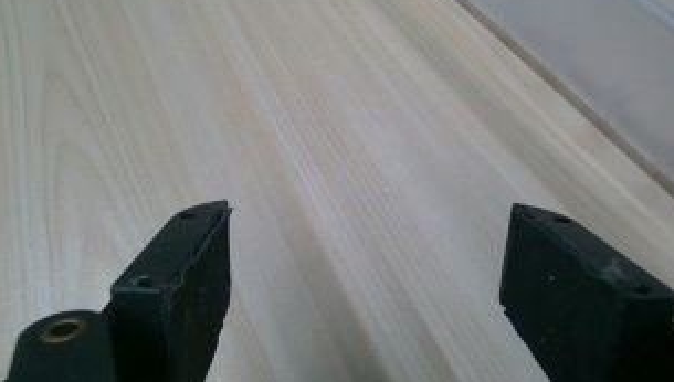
[request] How far is the spot at (299, 168) located from the spot at (184, 93) in inches? Format: JSON
[reply] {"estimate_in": 2.3}
[request] depth from camera for the spot at (184, 93)
Measure in inches. Format: JSON
[reply] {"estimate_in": 7.3}
[request] I need to know if the spot at (478, 149) is closer than 16 inches to the camera. Format: JSON
[reply] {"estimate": true}
[request] What distance is there between the spot at (478, 149) and the spot at (301, 67) in inches? Format: JSON
[reply] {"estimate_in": 2.9}
[request] Which has more distance from the camera: the spot at (85, 89) or the spot at (502, 184)? Format: JSON
[reply] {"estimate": "spot at (85, 89)"}
[request] Which one is less deep in the scene, the spot at (301, 67) or the spot at (299, 168)? Format: JSON
[reply] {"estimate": "spot at (299, 168)"}
